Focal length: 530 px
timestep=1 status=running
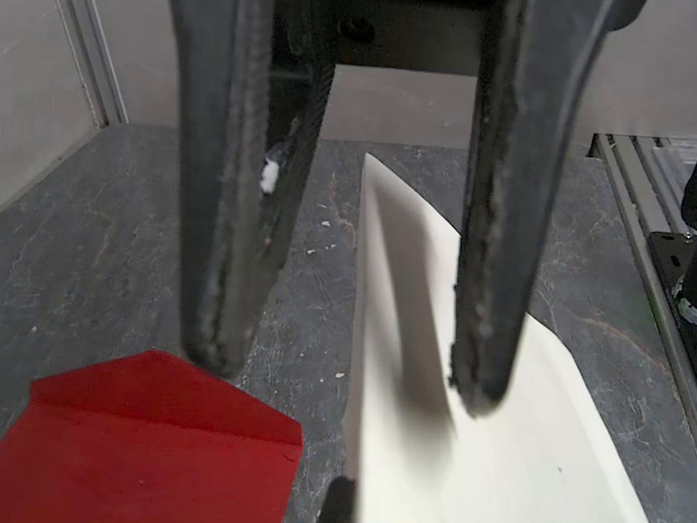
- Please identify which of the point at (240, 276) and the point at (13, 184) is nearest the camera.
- The point at (240, 276)
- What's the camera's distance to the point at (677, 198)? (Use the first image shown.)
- 58.8 cm
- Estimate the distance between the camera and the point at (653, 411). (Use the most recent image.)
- 39.9 cm
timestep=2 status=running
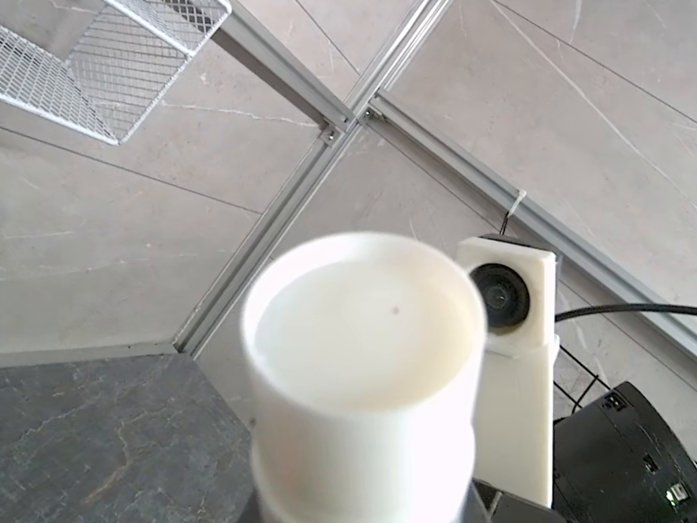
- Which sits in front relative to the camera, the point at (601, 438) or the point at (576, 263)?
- The point at (601, 438)
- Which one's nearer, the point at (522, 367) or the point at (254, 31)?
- The point at (522, 367)
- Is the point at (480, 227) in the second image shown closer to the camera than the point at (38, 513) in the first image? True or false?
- False
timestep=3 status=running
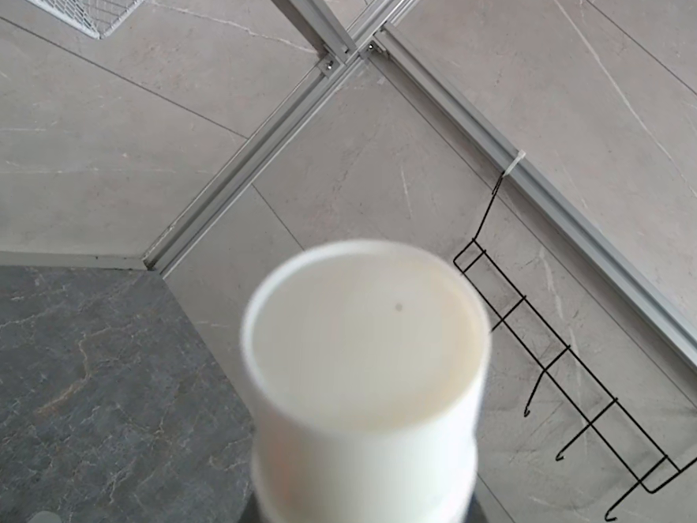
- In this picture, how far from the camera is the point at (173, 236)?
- 82.3 cm
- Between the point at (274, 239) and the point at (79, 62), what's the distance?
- 37.1 cm
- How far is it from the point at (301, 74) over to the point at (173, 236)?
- 30.3 cm
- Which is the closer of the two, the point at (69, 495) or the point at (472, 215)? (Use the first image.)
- The point at (472, 215)
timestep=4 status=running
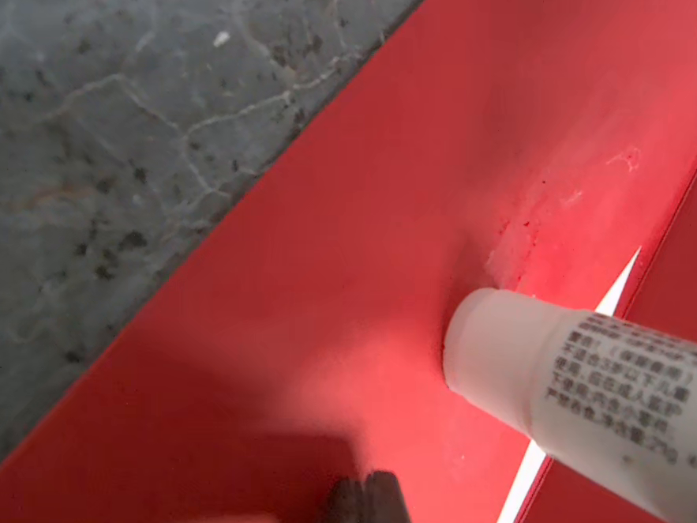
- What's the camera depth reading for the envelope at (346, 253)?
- 9.2 cm
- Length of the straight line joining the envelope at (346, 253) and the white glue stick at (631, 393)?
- 4.9 cm
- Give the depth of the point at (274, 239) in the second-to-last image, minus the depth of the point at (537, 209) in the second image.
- 11.5 cm
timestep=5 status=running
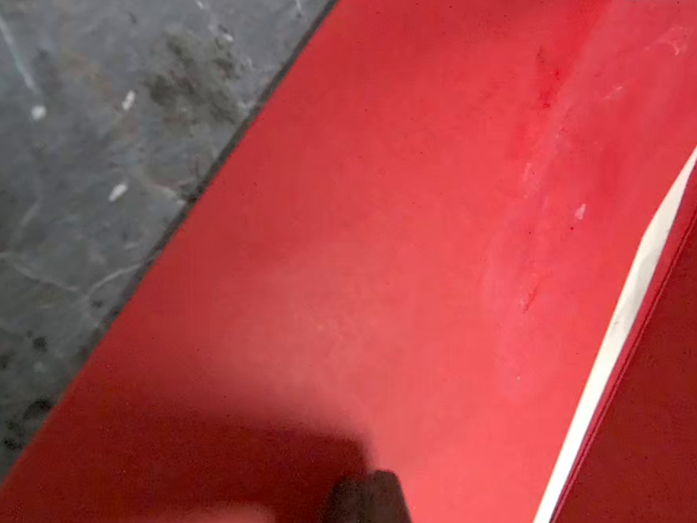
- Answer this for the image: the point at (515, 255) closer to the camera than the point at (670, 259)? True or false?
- True
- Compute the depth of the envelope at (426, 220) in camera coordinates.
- 9.7 cm
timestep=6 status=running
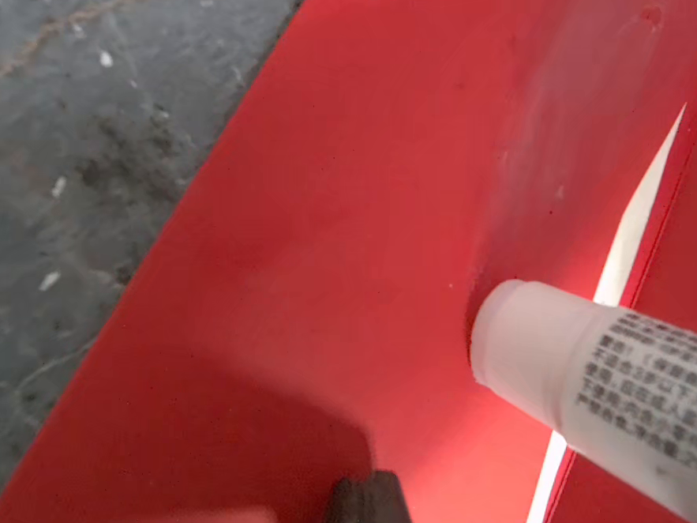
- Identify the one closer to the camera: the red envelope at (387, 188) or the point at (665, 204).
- The red envelope at (387, 188)
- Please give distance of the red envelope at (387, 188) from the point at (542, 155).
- 4.1 cm
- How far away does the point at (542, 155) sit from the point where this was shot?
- 11.4 cm
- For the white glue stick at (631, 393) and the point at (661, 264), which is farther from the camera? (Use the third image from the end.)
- The point at (661, 264)
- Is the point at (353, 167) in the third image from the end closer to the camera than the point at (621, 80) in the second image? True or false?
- True
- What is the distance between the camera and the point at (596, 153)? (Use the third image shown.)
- 66.2 cm
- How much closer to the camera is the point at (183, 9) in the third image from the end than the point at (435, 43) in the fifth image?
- 2.1 cm
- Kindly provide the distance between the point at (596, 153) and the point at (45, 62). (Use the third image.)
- 62.3 cm
